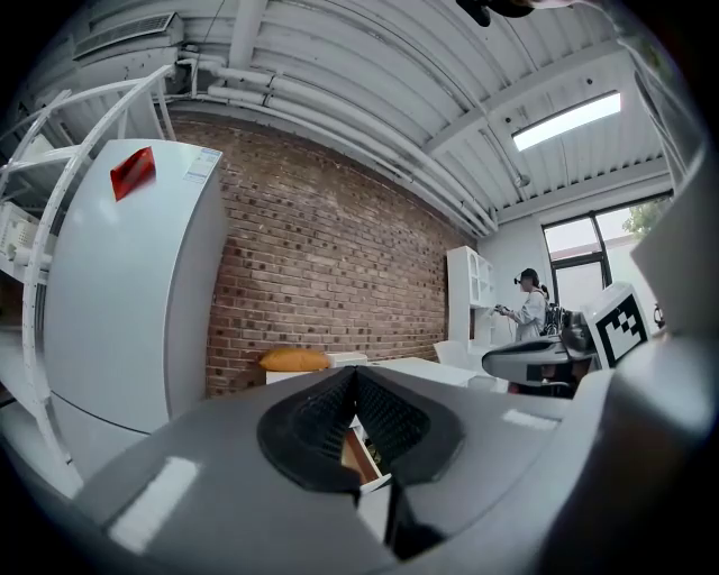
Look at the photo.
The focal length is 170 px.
Input: I'm wondering how far the spot at pixel [451, 209] is from the spot at pixel [394, 404]. (Unit: m)
Output: 2.61 m
Input: From this vantage point, how far off is the spot at pixel [451, 209]? (Unit: m)
Output: 2.05 m
Input: Is it the spot at pixel [436, 263] or the spot at pixel [218, 270] that's farther from the camera?
Output: The spot at pixel [436, 263]
Input: Could you estimate how far the spot at pixel [507, 297] is from the camera? (Unit: m)
Output: 2.22 m
